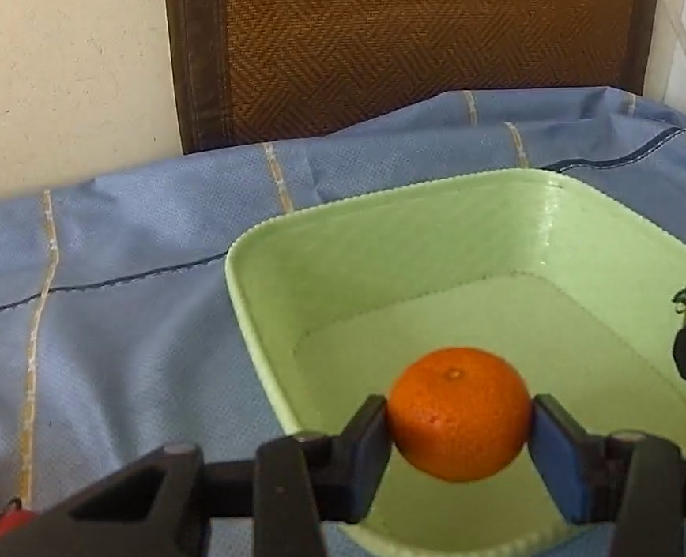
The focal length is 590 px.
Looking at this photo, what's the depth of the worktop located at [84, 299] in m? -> 0.304 m
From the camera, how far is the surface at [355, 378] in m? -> 0.243 m
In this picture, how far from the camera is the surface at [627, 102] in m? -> 0.438 m
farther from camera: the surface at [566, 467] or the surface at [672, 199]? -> The surface at [672, 199]
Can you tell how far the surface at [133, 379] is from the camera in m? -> 0.245 m
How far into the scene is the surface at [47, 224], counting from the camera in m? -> 0.357 m
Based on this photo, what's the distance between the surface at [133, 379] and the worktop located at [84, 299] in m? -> 0.085 m
